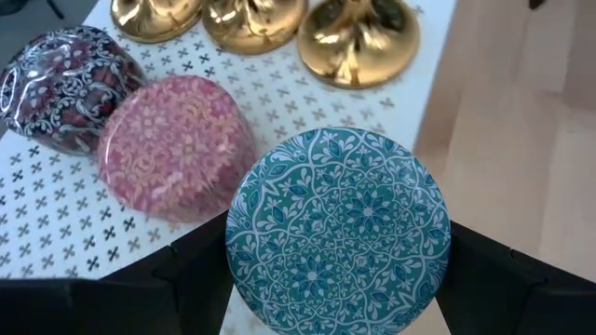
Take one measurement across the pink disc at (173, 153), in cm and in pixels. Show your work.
Actual size ≈ 6.1 cm
Edge pixels: (141, 212), (213, 82)
Size in the image = sqrt((213 - 141)^2 + (212 - 82)^2) = 149 px
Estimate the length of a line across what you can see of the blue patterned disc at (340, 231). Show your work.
Actual size ≈ 6.1 cm
Edge pixels: (225, 231), (450, 231)
Size in the image = 450 - 225 = 225 px
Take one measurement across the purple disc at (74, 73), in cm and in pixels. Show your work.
Actual size ≈ 6.1 cm
Edge pixels: (29, 138), (104, 31)
Size in the image = sqrt((104 - 29)^2 + (138 - 31)^2) = 131 px
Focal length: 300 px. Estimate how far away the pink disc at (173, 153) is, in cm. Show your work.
Distance from the camera = focal length * actual size / size in the image = 300 * 6.1 / 149 = 12.3 cm
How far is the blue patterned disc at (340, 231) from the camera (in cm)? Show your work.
Distance from the camera = focal length * actual size / size in the image = 300 * 6.1 / 225 = 8.1 cm
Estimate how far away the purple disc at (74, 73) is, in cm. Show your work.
Distance from the camera = focal length * actual size / size in the image = 300 * 6.1 / 131 = 14.0 cm
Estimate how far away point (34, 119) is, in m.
0.134
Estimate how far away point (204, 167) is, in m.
0.119
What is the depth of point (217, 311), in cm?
8.3
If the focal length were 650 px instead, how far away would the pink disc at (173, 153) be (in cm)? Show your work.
Distance from the camera = focal length * actual size / size in the image = 650 * 6.1 / 149 = 26.6 cm
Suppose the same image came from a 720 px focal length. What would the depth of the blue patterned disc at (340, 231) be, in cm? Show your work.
Distance from the camera = focal length * actual size / size in the image = 720 * 6.1 / 225 = 19.5 cm
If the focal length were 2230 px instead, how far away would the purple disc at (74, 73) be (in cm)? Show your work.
Distance from the camera = focal length * actual size / size in the image = 2230 * 6.1 / 131 = 103.8 cm
